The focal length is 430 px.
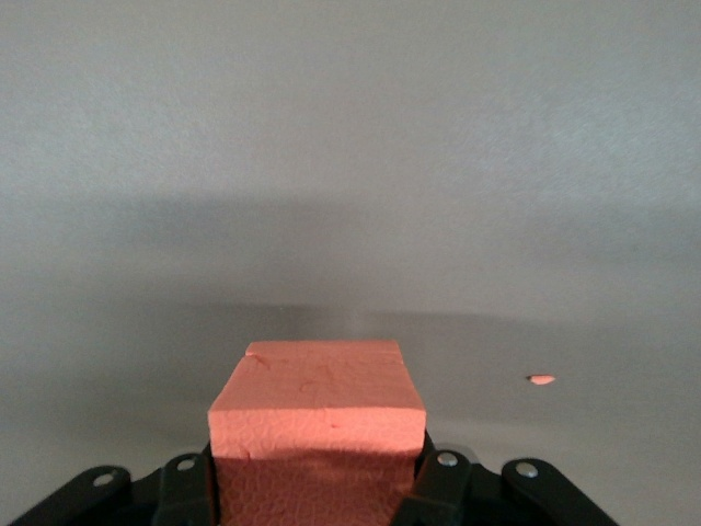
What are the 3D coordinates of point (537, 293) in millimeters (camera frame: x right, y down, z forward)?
(104, 16, 239)

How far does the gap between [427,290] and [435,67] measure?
0.397ft

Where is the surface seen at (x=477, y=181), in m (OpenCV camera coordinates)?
(0.067, -0.045, 0.231)

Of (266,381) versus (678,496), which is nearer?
(266,381)

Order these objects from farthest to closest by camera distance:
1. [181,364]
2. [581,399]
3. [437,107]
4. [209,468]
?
[181,364]
[581,399]
[437,107]
[209,468]

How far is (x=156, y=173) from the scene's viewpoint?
246 mm

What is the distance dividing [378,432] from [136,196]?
0.677ft

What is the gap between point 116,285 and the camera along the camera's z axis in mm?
262

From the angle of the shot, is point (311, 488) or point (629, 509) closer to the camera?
point (311, 488)

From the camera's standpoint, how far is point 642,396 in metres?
0.244

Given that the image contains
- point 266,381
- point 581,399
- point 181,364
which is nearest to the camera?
point 266,381

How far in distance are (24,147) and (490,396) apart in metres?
0.315

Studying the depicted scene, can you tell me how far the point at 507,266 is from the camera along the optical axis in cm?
23.8

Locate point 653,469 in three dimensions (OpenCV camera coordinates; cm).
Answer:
(18.0, 12.3, 25.2)

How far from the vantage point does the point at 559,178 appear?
0.226m

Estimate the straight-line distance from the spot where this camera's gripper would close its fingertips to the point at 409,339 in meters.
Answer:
0.099

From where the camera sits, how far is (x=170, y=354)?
0.881 ft

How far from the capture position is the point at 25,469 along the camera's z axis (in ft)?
0.972

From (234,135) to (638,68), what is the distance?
0.701ft

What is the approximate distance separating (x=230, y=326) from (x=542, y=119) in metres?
0.213

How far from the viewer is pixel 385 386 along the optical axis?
0.138 meters

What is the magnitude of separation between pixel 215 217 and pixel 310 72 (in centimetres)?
9.8

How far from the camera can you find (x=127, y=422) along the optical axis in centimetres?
28.0

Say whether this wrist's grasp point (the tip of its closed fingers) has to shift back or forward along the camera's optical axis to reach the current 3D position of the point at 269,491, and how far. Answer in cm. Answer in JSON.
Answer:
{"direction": "back", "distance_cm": 4.4}

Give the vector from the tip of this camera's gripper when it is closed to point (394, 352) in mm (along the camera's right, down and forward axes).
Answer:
(27, -25, 4)

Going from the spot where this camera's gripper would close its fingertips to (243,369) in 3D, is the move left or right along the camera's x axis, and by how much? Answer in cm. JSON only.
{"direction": "left", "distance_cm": 2.8}

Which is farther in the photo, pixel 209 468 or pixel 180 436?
pixel 180 436
